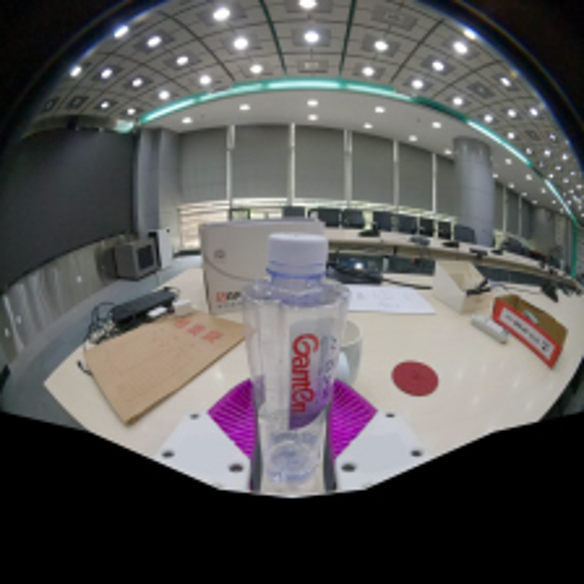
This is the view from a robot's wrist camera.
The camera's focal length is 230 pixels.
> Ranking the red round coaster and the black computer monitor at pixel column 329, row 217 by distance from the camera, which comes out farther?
The farther one is the black computer monitor.
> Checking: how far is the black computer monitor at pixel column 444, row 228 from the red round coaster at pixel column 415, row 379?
That's roughly 6.774 meters.
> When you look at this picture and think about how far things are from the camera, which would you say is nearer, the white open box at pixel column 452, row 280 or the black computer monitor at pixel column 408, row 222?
The white open box, it seems.
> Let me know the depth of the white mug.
Its depth is about 0.273 meters.
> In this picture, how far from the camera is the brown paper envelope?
I'd estimate 0.317 meters.
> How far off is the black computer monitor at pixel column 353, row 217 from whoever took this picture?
That's 4.975 meters.
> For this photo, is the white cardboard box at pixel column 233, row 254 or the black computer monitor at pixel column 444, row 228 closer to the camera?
It's the white cardboard box.
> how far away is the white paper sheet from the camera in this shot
I'd estimate 0.654 meters.
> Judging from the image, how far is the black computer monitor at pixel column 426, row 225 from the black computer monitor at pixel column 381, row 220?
approx 1.510 meters
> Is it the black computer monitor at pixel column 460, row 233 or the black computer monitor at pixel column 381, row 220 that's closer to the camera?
The black computer monitor at pixel column 460, row 233.
